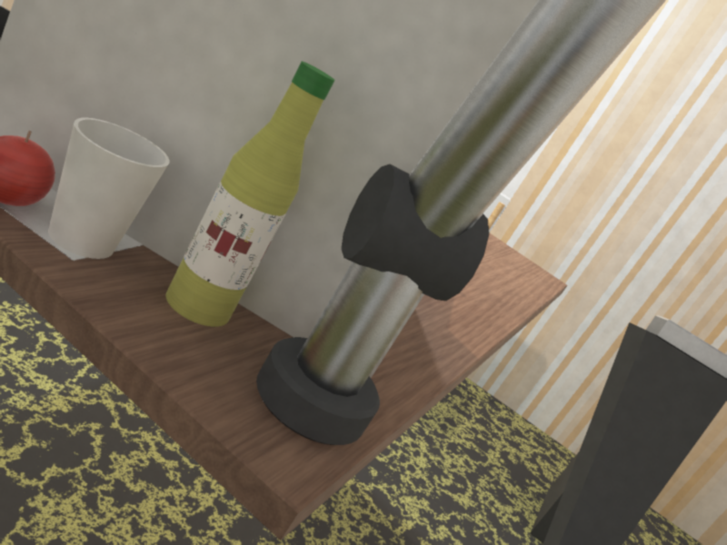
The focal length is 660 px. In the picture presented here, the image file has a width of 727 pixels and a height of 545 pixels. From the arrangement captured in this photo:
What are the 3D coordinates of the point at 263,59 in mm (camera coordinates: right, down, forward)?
(-86, -184, 570)

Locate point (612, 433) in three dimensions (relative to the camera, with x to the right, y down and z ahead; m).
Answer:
(0.070, 0.046, 0.187)

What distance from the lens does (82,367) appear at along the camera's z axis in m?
1.797

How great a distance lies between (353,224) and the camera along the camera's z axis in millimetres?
495

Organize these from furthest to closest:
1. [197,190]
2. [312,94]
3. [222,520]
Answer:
1. [222,520]
2. [197,190]
3. [312,94]

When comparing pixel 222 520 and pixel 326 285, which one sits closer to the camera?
pixel 326 285

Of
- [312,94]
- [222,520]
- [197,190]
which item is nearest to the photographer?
[312,94]

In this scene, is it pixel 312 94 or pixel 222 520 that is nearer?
pixel 312 94

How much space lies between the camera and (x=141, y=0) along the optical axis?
22.70 inches

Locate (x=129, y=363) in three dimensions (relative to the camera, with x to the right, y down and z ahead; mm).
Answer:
(-170, 66, 479)

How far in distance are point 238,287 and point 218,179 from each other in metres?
0.109

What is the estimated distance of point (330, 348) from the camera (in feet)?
1.637

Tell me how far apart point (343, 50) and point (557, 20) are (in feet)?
0.746

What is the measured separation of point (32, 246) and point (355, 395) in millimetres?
288

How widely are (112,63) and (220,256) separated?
0.213 meters

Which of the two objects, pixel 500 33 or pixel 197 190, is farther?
pixel 197 190

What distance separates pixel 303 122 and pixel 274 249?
0.453ft

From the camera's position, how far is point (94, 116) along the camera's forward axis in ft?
2.010

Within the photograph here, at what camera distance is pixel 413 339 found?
30.87 inches

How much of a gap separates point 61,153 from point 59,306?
195 millimetres

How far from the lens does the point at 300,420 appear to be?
0.494 meters

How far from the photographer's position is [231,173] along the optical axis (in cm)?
53.0

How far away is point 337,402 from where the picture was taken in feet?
1.642
